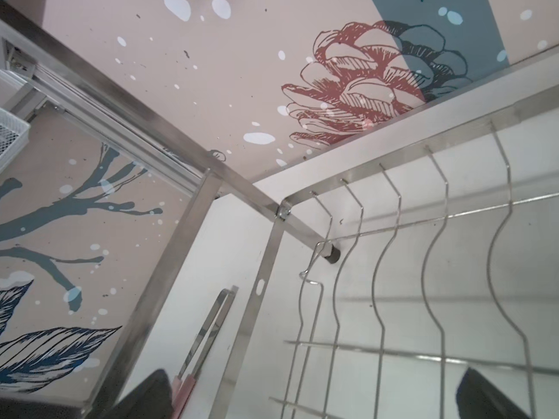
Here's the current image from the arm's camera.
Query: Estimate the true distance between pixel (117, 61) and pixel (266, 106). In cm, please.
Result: 25.0 cm.
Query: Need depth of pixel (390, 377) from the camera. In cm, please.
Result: 19.0 cm.
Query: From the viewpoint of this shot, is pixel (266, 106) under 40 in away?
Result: Yes.
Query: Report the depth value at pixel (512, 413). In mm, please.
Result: 65 mm.
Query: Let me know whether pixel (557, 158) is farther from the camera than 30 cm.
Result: No.
